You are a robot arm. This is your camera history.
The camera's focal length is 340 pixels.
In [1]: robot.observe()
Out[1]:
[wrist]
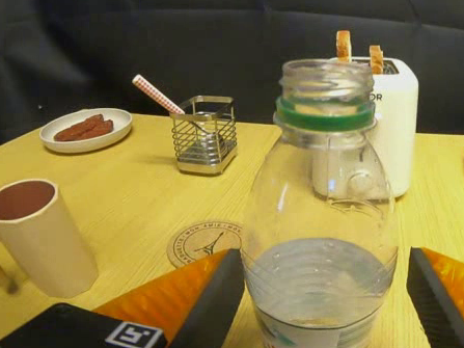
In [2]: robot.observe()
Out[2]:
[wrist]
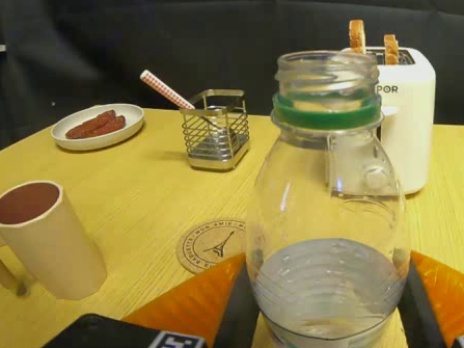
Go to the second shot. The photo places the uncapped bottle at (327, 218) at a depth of 4 inches.
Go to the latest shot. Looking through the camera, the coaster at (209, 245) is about 13 inches away.
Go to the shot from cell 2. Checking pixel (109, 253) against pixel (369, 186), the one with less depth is pixel (369, 186).
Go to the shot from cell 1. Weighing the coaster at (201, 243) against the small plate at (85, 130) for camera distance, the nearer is the coaster.
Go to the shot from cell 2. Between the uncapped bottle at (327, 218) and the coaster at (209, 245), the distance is 10 inches.
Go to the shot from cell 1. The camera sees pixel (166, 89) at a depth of 31 inches.
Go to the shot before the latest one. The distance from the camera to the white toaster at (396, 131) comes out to 13 inches.
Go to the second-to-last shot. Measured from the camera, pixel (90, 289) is 11 inches away.
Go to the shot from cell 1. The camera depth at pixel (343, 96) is 4 inches.
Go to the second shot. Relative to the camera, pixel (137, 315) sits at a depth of 4 inches.
